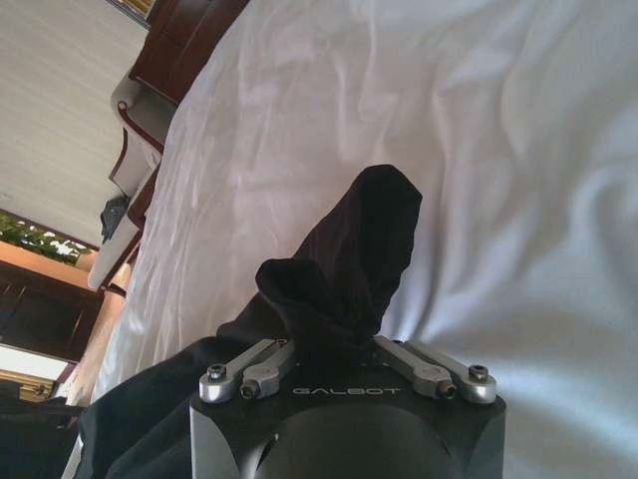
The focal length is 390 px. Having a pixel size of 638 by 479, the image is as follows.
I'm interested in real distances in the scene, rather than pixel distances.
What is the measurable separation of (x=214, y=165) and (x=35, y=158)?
3.734 m

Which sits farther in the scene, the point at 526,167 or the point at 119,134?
the point at 119,134

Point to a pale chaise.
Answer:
(135, 140)

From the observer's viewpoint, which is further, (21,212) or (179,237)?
(21,212)

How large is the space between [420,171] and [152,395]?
1.105 ft

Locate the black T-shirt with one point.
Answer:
[350,249]

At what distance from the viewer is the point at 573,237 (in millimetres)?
175

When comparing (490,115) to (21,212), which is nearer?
(490,115)

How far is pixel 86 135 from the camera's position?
3.422 m

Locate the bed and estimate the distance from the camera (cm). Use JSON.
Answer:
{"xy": [499, 151], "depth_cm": 22.7}

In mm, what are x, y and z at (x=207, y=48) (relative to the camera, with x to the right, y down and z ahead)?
(-738, -1349, 2683)

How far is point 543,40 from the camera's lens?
23.2 centimetres

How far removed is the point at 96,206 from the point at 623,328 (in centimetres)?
441.0

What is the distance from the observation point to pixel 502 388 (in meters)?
0.176

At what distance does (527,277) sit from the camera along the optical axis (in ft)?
0.607

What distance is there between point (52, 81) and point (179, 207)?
10.671ft

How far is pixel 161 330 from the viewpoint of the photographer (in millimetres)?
523

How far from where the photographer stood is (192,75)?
2.766 meters

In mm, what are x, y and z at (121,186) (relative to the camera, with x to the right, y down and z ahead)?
(-1836, -540, 3686)

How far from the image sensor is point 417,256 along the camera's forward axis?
0.245 meters
